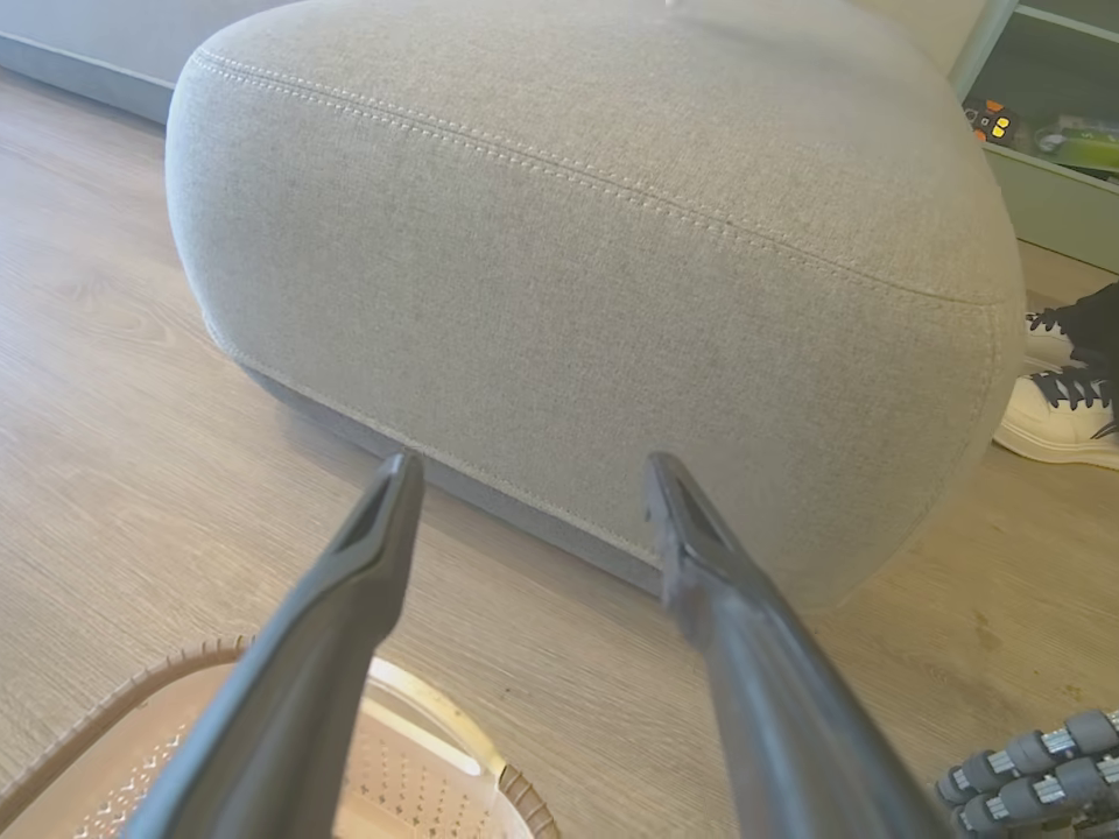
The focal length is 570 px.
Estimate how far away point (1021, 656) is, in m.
0.508
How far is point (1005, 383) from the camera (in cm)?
27.6
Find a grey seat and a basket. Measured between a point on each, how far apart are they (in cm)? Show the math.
Grey seat: at (592, 231), depth: about 28.6 cm
Basket: at (431, 788), depth: about 29.0 cm
Offset in the image plane: about 29.6 cm
Depth offset = 29.0 - 28.6 = 0.4 cm
Distance = sqrt(offset in the image plane^2 + depth offset^2) = sqrt(29.6^2 + 0.4^2) = 29.6 cm
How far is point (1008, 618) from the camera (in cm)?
53.7
